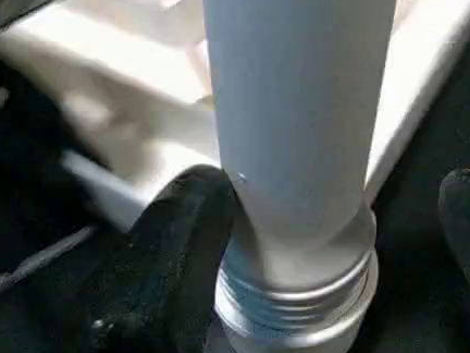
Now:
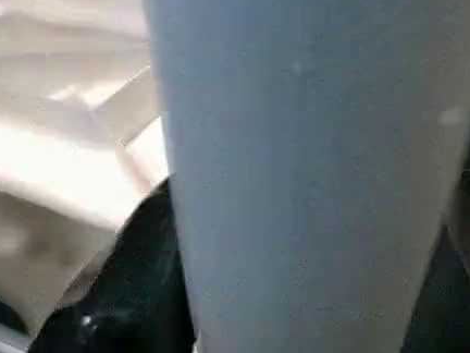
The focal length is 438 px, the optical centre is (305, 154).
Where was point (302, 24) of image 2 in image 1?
out of view
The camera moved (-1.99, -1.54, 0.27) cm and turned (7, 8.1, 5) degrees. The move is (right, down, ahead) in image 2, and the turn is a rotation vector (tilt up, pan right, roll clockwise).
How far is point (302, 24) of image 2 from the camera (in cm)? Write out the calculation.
Match in image 1: out of view, so can't triangulate
Depth by eye: about 4.6 cm
